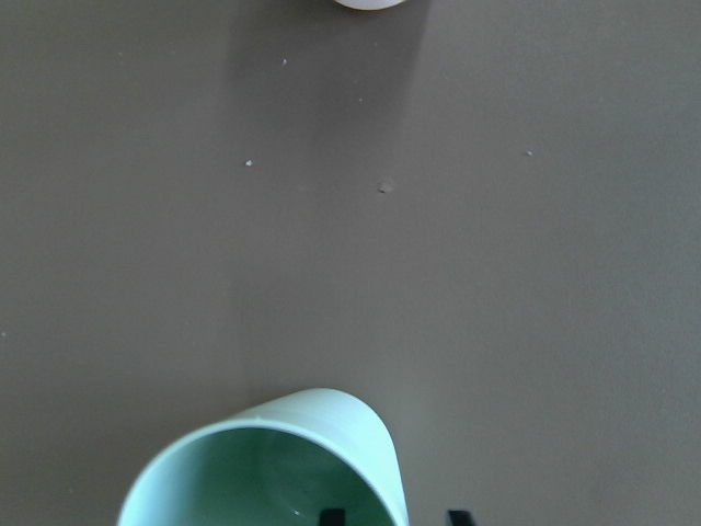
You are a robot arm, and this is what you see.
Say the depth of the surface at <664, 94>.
0.189 m
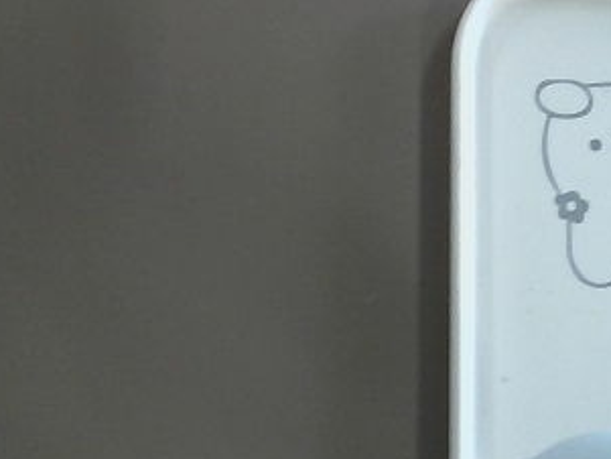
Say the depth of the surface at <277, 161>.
0.272 m
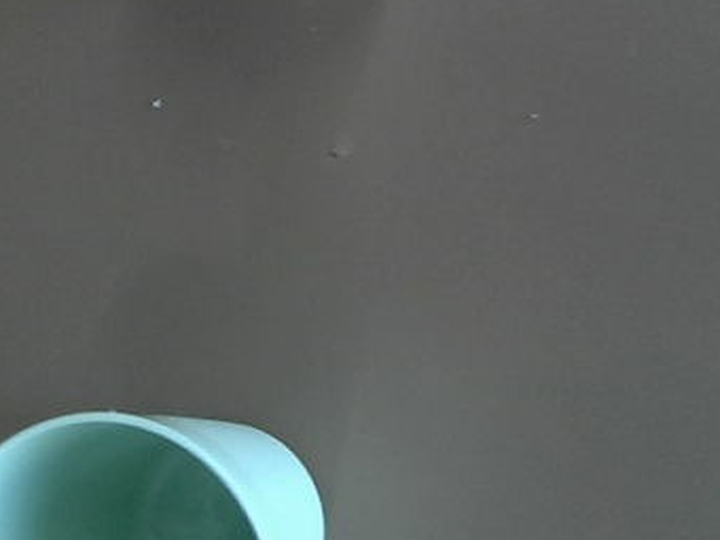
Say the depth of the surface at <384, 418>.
0.277 m
